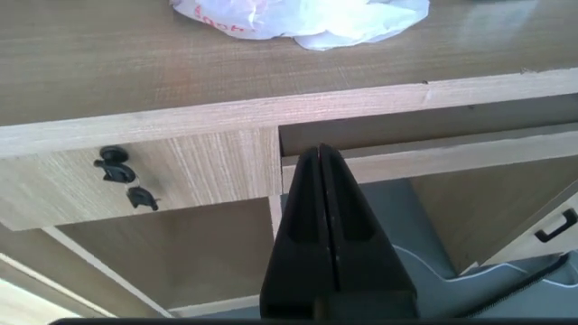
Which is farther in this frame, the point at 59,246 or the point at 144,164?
the point at 59,246

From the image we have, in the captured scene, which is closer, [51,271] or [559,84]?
[559,84]

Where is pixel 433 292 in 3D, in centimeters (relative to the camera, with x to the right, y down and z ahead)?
(42.1, 35.4, 84.6)

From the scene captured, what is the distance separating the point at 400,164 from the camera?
330 mm

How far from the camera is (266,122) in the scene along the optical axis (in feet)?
0.800

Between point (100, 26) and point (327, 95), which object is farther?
point (100, 26)

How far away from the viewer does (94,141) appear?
0.767ft

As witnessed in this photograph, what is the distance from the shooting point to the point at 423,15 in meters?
0.262

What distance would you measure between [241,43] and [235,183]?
14.0 cm

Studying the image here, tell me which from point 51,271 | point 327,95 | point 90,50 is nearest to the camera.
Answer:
point 327,95

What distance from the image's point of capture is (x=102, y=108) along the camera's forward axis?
224mm

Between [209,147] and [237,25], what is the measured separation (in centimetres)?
10.9

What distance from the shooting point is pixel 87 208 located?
0.310m

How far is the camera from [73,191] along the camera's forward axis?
11.35 inches

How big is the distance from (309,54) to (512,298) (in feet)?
3.062

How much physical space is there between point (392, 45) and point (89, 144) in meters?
0.274

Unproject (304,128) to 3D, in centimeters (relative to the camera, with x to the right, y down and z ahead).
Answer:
(1.8, -4.4, 31.9)

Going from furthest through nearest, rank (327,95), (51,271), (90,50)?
(51,271)
(90,50)
(327,95)

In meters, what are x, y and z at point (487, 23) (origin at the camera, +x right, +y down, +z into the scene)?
(0.203, -0.148, 0.296)

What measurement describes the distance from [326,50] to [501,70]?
0.483ft

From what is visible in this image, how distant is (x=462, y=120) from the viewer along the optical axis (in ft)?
1.057

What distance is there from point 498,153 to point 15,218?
52.7 centimetres

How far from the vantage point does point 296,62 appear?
0.255 meters
